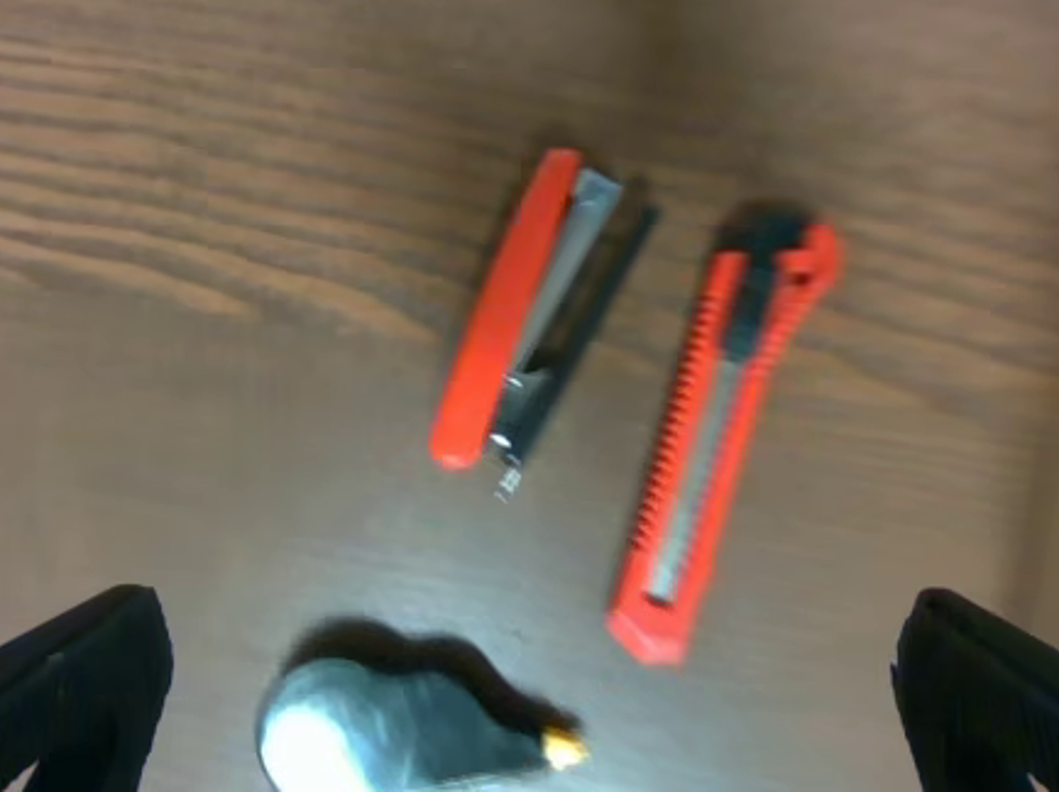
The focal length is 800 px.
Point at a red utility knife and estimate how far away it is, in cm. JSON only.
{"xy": [774, 267], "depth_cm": 25.1}
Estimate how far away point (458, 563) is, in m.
0.253
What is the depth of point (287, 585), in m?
0.252
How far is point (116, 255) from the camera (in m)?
0.260
